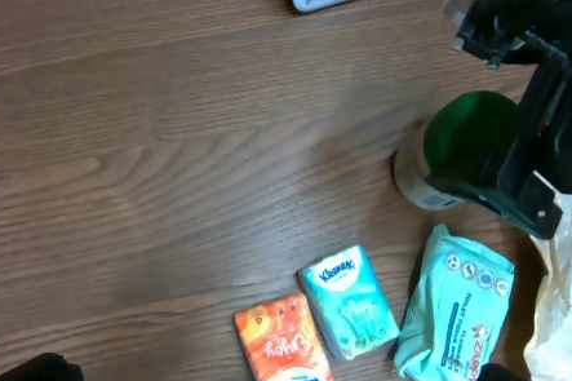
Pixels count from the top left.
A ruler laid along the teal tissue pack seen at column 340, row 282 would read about 7.2 cm.
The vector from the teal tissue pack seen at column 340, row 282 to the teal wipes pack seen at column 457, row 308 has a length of 9.3 cm.
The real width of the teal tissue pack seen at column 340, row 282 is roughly 5.0 cm.
